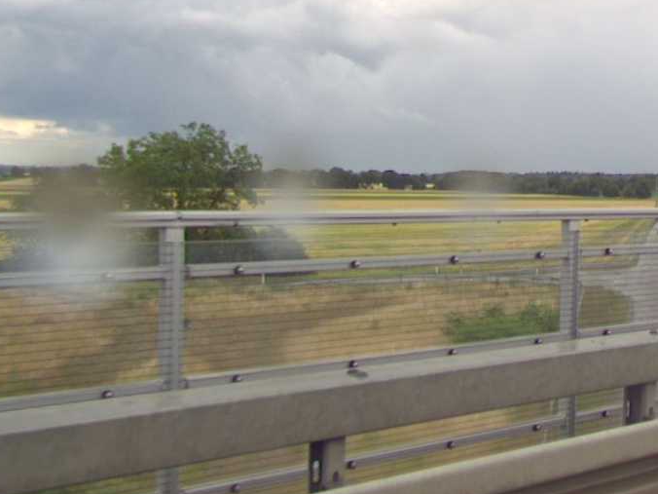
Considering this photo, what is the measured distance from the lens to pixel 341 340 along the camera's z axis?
58.5 m

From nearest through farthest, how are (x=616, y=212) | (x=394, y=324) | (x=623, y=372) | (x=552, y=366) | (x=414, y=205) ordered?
1. (x=414, y=205)
2. (x=616, y=212)
3. (x=623, y=372)
4. (x=552, y=366)
5. (x=394, y=324)

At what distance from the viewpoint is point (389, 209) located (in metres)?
4.11

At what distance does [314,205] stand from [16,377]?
4847 cm

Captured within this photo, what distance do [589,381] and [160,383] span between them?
62.8ft

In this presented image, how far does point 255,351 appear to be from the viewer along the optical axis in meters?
55.5

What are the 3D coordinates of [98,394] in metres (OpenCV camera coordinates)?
(-9.74, 6.15, 45.86)

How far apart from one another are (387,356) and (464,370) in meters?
3.80

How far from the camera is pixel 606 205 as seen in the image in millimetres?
4694

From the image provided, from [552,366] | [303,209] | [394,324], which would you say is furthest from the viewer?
[394,324]

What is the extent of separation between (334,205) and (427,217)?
1.60 feet

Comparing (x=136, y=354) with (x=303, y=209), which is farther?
(x=136, y=354)

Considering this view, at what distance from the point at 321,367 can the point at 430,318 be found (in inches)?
883

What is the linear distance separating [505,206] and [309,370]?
136ft

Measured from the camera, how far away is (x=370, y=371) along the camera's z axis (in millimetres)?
44398

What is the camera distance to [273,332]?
2465 inches

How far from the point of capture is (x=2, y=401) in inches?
1905

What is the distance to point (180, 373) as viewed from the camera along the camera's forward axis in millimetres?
47698

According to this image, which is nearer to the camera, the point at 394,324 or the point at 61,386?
the point at 61,386

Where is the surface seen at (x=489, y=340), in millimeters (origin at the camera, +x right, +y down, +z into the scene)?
(7441, 4218, 44542)

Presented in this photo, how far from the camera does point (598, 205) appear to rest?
4.65 meters

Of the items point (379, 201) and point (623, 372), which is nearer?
point (379, 201)

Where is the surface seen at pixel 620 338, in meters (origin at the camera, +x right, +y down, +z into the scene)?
(16.54, 5.10, 53.36)
